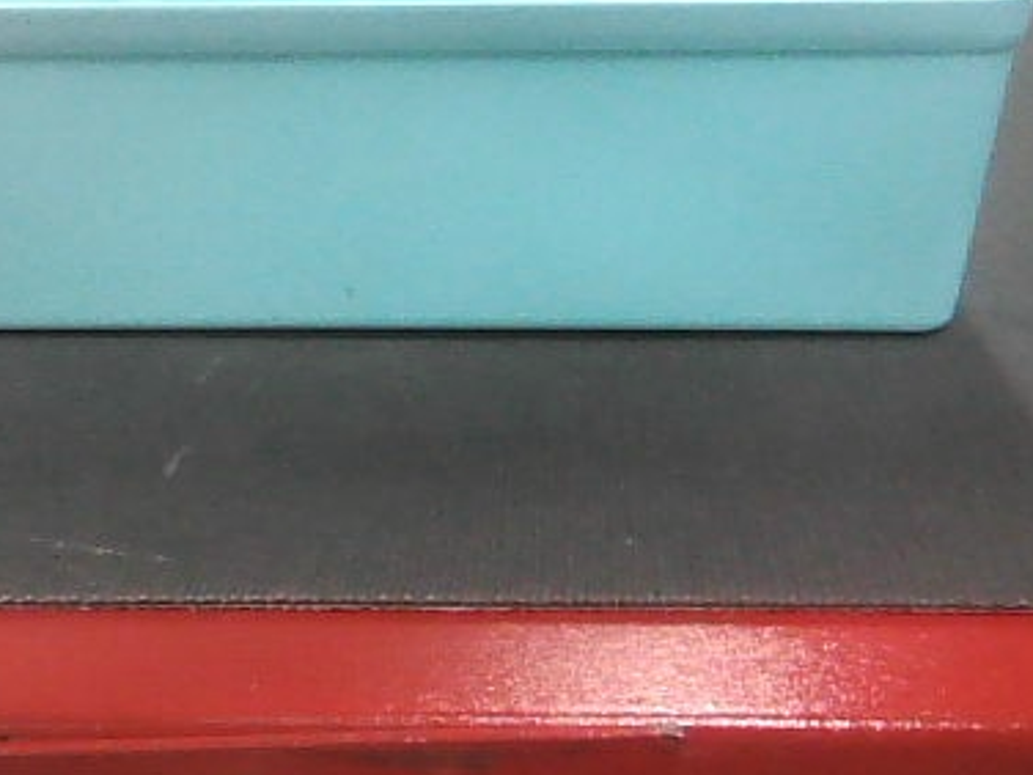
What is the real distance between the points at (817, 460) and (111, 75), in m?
0.21
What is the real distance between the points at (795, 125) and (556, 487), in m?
0.12
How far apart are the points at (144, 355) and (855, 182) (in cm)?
20.6
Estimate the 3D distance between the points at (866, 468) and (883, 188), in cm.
8.2
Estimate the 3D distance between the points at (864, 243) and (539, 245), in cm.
9.0
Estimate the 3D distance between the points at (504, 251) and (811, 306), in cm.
8.9
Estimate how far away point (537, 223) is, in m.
0.38
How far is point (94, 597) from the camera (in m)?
0.29
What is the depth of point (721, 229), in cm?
37.6
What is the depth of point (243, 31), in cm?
35.2
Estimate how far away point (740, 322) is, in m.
0.39
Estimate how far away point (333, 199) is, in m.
0.38
